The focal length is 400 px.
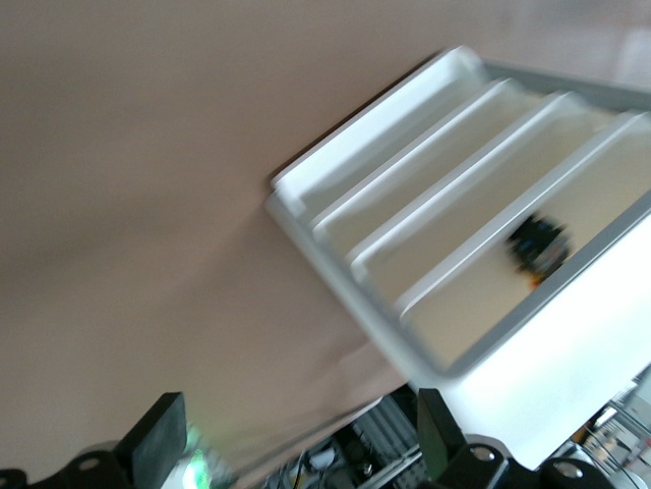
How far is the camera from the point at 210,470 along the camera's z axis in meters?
0.63

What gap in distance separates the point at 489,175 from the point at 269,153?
8.58 inches

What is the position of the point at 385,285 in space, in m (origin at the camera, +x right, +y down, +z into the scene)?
(0.045, 0.029, 0.315)

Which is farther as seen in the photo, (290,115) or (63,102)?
(290,115)

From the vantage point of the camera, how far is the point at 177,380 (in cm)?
50.9

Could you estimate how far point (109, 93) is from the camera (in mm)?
317

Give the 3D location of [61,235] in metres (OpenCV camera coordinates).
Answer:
(-0.241, -0.012, 0.353)

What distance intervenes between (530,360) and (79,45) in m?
0.40

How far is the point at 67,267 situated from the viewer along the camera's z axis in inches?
14.55

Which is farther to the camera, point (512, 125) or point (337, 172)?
point (337, 172)

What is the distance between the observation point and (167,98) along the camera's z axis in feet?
1.11

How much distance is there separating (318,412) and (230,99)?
568 millimetres

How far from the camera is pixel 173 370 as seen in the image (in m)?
0.50

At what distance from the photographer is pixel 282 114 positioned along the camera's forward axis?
398 millimetres

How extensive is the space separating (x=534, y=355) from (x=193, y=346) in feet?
1.27

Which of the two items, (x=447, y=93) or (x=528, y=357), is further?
(x=447, y=93)

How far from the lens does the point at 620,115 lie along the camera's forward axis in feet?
1.02
